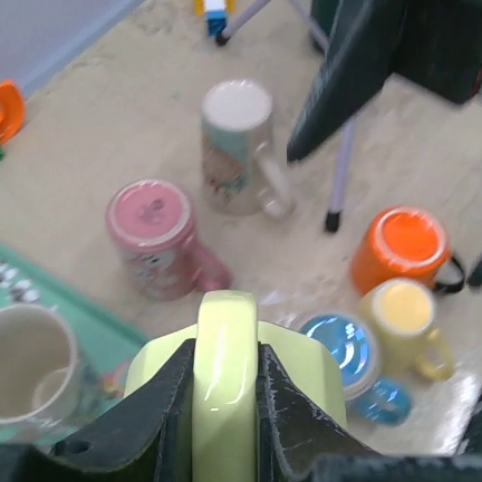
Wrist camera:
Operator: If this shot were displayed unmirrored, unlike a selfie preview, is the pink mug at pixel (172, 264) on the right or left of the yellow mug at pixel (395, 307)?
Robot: Left.
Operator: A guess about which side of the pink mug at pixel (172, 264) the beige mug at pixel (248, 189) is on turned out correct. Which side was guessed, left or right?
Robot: Right.
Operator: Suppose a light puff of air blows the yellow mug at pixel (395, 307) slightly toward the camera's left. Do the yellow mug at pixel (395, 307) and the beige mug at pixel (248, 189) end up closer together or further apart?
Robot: Closer together.
